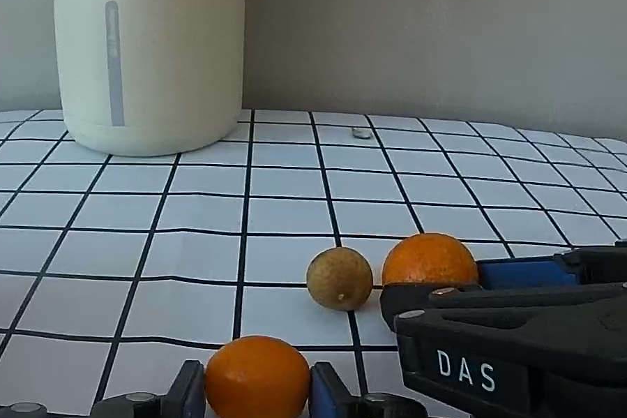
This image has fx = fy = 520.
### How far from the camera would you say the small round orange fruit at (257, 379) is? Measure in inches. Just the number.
5.6

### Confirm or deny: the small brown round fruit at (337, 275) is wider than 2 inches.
No

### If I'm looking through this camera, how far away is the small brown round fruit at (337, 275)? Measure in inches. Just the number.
8.2

